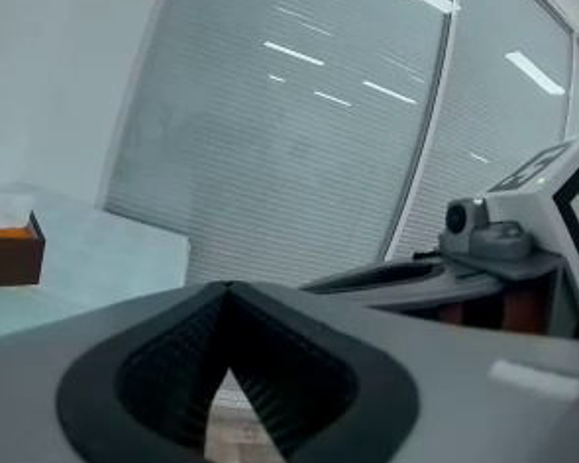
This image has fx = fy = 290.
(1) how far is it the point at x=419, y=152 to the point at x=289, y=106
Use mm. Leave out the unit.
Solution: 587
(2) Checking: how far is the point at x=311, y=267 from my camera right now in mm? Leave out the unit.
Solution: 1190
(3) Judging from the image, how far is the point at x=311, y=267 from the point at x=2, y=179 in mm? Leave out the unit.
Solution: 1097
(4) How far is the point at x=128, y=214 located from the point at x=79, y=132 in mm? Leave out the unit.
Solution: 315
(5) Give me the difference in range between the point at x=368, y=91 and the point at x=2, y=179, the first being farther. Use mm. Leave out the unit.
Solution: 401
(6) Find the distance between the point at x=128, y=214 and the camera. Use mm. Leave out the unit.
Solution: 894
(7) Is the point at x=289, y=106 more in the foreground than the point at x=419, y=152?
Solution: yep
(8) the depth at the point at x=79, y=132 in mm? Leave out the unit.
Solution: 728
